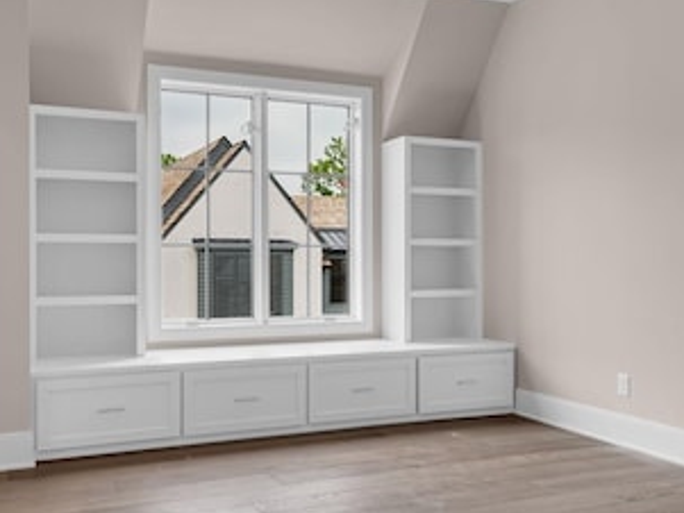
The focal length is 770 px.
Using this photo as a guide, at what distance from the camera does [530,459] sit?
3.99 metres

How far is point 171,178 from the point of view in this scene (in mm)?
4946

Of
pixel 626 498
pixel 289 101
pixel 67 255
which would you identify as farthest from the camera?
pixel 289 101

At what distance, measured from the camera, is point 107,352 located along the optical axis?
4.49 meters

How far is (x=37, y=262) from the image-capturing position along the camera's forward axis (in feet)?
14.3

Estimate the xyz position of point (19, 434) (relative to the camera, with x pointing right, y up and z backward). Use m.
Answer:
(-1.58, -0.87, -3.72)

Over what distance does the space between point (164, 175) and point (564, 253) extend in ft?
8.34

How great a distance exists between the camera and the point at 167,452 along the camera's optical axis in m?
4.08

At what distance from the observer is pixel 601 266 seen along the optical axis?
14.5ft

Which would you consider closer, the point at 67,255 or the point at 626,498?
the point at 626,498

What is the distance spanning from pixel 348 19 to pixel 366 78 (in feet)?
1.94

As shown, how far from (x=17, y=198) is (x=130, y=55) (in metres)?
1.19

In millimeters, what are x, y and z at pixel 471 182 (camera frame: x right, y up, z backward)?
(913, 523, -5476)

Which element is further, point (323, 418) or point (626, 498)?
point (323, 418)

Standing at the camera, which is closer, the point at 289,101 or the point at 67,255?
the point at 67,255

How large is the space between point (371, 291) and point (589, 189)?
169 centimetres

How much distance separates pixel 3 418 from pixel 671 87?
3.72 m

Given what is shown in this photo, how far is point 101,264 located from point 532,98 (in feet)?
9.43

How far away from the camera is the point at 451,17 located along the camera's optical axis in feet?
16.5

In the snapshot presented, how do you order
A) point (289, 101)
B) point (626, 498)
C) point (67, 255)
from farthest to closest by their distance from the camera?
point (289, 101) → point (67, 255) → point (626, 498)

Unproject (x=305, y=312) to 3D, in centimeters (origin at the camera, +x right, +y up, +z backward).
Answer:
(-26, -39, -537)

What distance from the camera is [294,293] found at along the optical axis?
210 inches

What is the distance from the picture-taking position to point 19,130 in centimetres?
370
